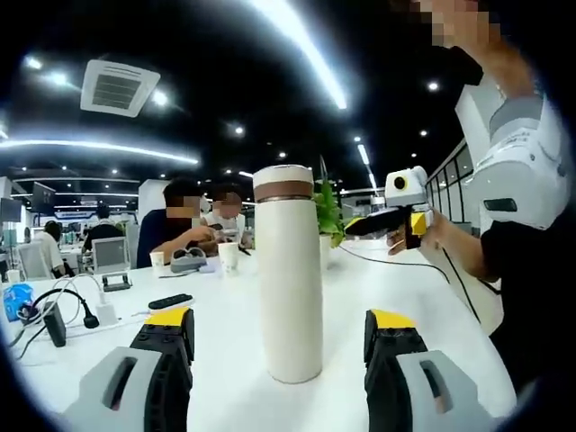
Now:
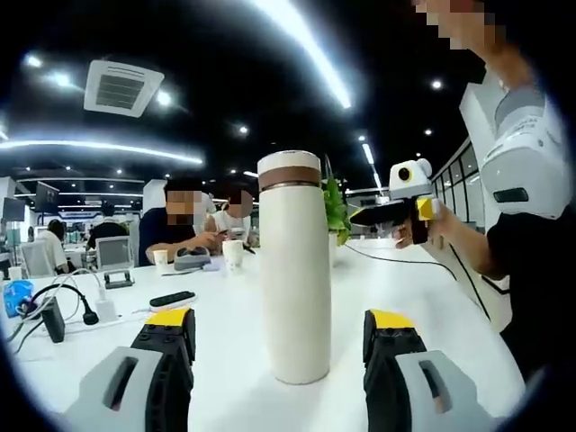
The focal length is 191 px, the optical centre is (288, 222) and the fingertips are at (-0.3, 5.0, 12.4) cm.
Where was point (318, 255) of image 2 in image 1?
[311, 263]
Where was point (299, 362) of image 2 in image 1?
[294, 362]
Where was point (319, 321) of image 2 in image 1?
[312, 323]
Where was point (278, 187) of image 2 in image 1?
[273, 200]
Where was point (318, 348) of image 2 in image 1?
[311, 349]
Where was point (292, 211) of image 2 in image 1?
[287, 223]
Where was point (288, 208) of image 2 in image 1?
[282, 220]
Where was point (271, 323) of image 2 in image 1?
[267, 326]
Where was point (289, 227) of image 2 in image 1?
[283, 237]
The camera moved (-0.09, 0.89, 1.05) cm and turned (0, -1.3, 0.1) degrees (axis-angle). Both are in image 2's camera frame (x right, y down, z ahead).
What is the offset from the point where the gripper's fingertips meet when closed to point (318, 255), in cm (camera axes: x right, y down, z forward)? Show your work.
Match in image 1: (311, 263)
Lens distortion: small
Without the rotation = (311, 263) rotated by (0, 1.3, -0.1) degrees = (315, 263)
Shift in y = 263 - 255 = 8 px, too small to triangulate
Depth ≈ 15.1 cm
Right of the camera = (x - centre x) * depth / focal length = (318 - 288) * 15.1 / 191 = 2.4 cm
Down from the camera = (y - centre y) * depth / focal length = (255 - 222) * 15.1 / 191 = 2.6 cm
From the fingertips = (right, down, depth) - fingertips = (2.4, 2.6, 15.1) - (-0.3, 5.0, 12.4) = (2.7, -2.4, 2.7) cm
Would the fingertips close on that exact spot? no
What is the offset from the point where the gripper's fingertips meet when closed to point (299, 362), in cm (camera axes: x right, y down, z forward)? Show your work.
Match in image 1: (294, 362)
Lens distortion: too large to triangulate
Depth ≈ 14.2 cm
Right of the camera ≈ 1.0 cm
Down from the camera ≈ 13.0 cm
From the fingertips = (right, down, depth) - fingertips = (1.0, 13.0, 14.2) - (-0.3, 5.0, 12.4) = (1.3, 8.0, 1.8) cm
Would the fingertips close on that exact spot? no
